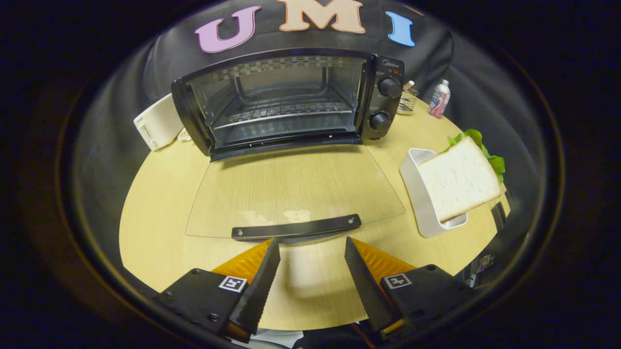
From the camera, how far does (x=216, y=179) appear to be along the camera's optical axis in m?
0.233

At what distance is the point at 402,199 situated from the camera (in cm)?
20.1

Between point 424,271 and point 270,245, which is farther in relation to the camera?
point 270,245

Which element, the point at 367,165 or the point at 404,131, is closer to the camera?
the point at 367,165

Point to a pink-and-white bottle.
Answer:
(439, 99)

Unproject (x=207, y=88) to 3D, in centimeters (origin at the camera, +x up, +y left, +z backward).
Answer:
(16.8, 17.0, -16.6)

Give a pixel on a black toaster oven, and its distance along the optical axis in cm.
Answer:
(291,97), 34.6 cm

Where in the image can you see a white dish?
(419,194)

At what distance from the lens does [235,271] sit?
80 mm

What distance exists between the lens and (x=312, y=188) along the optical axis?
0.718ft

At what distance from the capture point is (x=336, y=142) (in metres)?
0.261

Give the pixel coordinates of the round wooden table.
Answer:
[160, 194]

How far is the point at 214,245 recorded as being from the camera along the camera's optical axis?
0.153 meters

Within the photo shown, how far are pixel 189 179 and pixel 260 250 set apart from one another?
0.231 meters

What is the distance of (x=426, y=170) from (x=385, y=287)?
8.08 inches

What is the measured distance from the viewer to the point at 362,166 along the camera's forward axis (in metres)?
0.250

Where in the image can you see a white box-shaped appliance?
(157, 123)

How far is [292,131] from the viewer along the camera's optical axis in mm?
261

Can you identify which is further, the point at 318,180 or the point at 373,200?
the point at 318,180

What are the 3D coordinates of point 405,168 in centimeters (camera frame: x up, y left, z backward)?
(2.3, -14.5, -22.2)

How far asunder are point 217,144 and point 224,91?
13.7 cm

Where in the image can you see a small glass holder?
(408, 99)

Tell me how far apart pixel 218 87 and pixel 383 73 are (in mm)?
278
